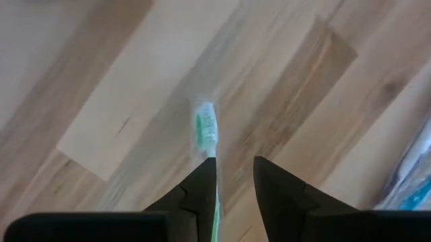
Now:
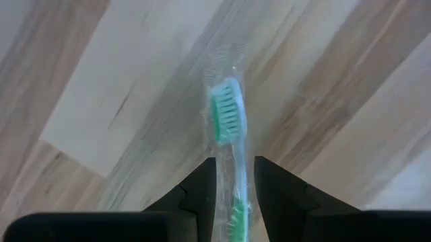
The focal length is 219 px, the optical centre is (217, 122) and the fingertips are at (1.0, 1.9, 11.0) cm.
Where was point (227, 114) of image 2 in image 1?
[208, 128]
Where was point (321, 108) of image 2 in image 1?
[270, 130]
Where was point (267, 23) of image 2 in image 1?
[236, 65]
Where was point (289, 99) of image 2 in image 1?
[248, 122]
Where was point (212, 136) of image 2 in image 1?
[195, 146]
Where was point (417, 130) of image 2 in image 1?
[338, 143]
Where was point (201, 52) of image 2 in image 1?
[188, 84]
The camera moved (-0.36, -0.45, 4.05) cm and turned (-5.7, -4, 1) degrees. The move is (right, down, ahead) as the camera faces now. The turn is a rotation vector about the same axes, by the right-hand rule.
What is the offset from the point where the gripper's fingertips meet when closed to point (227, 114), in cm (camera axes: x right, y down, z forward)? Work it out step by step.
In image 1: (208, 128)
Lens distortion: small
With the camera's turn undone = (208, 128) rotated by (5.7, 4, -1) degrees = (223, 106)
Disparity in y = 106 - 114 = -8 px, too small to triangulate
Estimated depth ≈ 11.0 cm
Right of the camera = (x - centre x) * depth / focal length = (227 - 217) * 11.0 / 219 = 0.5 cm
Down from the camera = (y - centre y) * depth / focal length = (114 - 122) * 11.0 / 219 = -0.4 cm
From the fingertips = (right, down, depth) - fingertips = (0.5, -0.4, 11.0) - (1.0, 1.9, 11.0) = (-0.5, -2.3, 0.0) cm
Would closing now pinch that exact spot? no
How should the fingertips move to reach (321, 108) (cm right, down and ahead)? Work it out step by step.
In image 1: (270, 130)
Lens distortion: small
With the camera's turn undone = (270, 130) rotated by (5.7, 4, -1) degrees = (287, 107)
Disparity in x = 287 - 321 = -34 px
Pixels from centre = 287 - 217 = 70 px
Depth = (focal length * move right - pixels from centre * move ahead) / disparity = (219 * (-0.36) - 70 * 4.05) / (-34) = (-78.84 - 283.5) / (-34) = -362.34 / (-34) = 10.7 cm
Right of the camera = (x - centre x) * depth / focal length = (321 - 217) * 10.7 / 219 = 5.1 cm
Down from the camera = (y - centre y) * depth / focal length = (108 - 122) * 10.7 / 219 = -0.7 cm
From the fingertips = (right, down, depth) - fingertips = (5.1, -0.7, 10.7) - (1.0, 1.9, 11.0) = (4.1, -2.6, -0.3) cm
Would closing now pinch that exact spot? no
